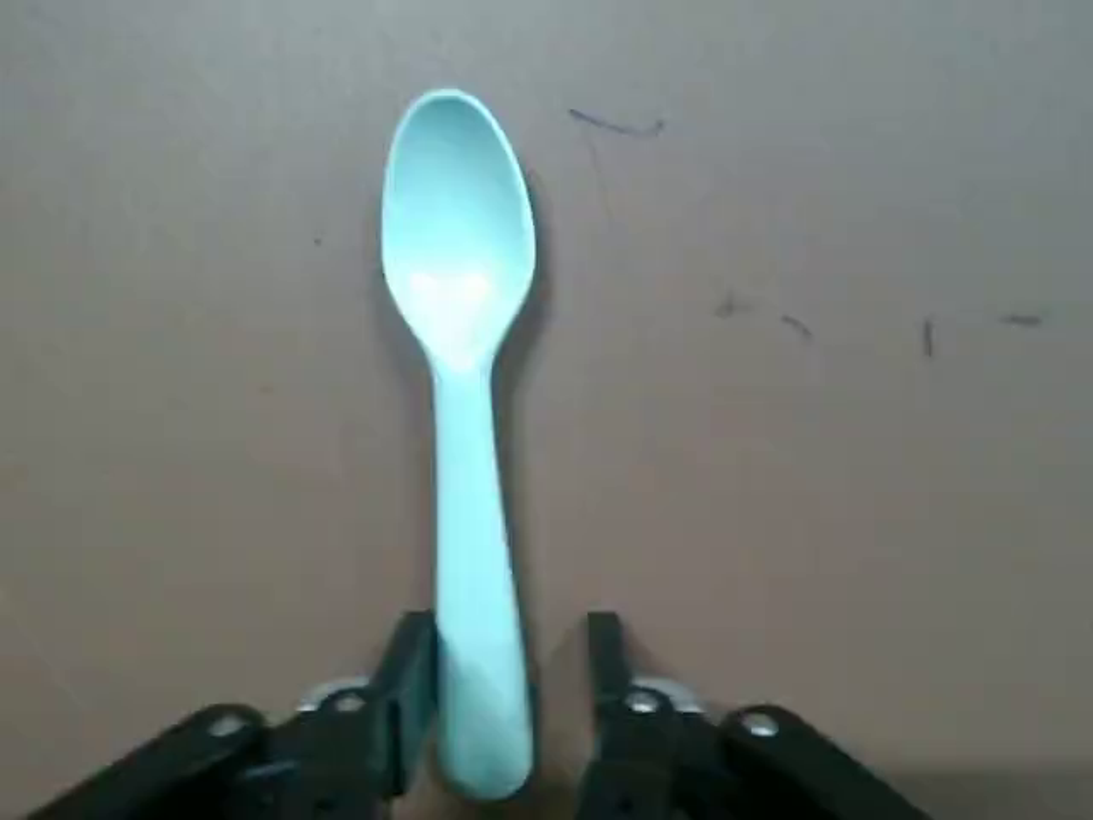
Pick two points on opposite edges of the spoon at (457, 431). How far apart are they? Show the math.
Actual size ≈ 14.3 cm
Endpoints: (457, 91), (457, 786)
Size in the image = 786 - 91 = 695 px
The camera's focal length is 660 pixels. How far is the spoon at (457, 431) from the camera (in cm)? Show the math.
Distance from the camera = focal length · actual size / size in the image = 660 · 14.3 / 695 = 13.6 cm
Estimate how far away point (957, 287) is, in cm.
13.5
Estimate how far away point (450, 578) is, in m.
0.137
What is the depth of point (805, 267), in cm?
13.8
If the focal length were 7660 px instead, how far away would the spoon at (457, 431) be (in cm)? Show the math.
Distance from the camera = focal length · actual size / size in the image = 7660 · 14.3 / 695 = 157.6 cm
